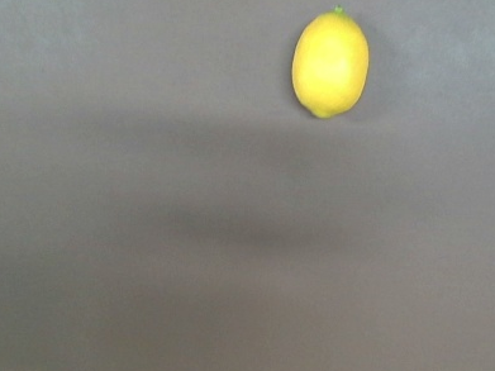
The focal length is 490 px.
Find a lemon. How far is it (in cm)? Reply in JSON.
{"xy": [329, 63], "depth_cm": 39.3}
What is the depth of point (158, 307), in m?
0.527
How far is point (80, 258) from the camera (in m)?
0.526
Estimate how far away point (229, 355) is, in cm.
52.8
